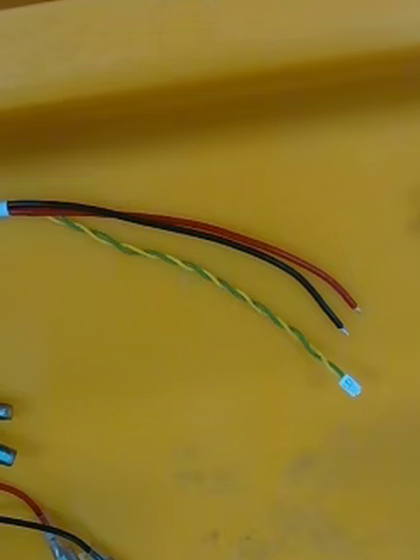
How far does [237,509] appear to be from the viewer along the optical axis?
0.21m

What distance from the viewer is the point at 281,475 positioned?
20.6 cm

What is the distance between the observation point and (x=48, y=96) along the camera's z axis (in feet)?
0.38

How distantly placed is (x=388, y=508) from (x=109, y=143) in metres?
0.14

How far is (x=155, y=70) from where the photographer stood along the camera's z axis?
113 millimetres

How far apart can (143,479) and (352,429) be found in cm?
6.7

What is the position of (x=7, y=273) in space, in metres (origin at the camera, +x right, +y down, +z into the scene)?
(-0.056, -0.002, 0.190)

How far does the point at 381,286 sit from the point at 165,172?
6.7 centimetres

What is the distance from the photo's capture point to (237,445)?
0.20 m

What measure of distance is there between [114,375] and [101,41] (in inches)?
4.27

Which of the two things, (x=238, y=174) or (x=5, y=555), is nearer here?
(x=238, y=174)

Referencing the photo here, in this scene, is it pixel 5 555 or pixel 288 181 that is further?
pixel 5 555

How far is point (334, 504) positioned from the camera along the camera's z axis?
8.21 inches

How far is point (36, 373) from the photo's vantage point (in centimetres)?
19.8

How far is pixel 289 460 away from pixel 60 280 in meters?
0.09

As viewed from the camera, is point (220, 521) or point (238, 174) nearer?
point (238, 174)

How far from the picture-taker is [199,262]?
18.8 cm

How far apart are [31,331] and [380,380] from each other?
0.337 feet

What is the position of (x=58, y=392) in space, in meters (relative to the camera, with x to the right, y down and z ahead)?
(-0.045, 0.034, 0.199)

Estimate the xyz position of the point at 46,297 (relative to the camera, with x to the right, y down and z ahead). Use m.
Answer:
(-0.046, 0.005, 0.191)

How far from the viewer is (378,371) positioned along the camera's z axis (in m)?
0.20
